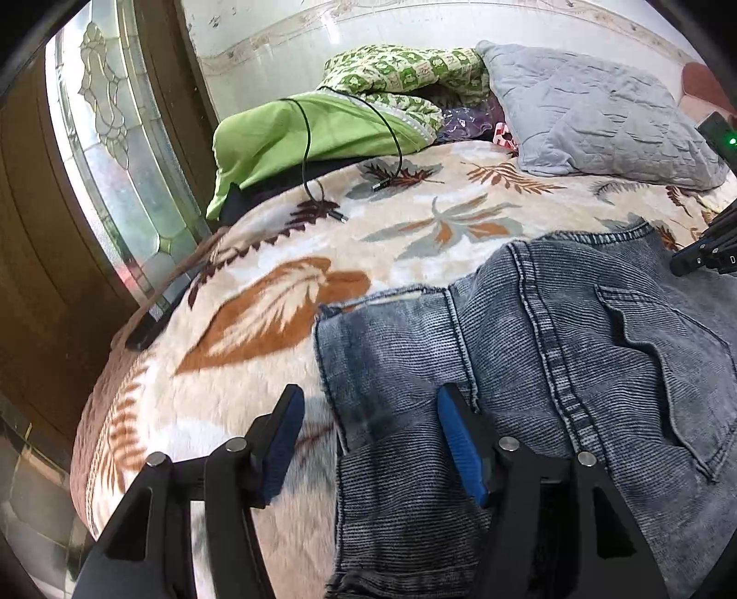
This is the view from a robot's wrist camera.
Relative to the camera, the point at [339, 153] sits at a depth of 0.387 meters.
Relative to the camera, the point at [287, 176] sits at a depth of 0.381 meters.
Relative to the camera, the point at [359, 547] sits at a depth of 0.080 meters.
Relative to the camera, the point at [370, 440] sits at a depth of 0.108 meters.
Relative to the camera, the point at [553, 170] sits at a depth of 0.350 meters.
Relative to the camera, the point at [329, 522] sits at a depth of 0.094 meters.
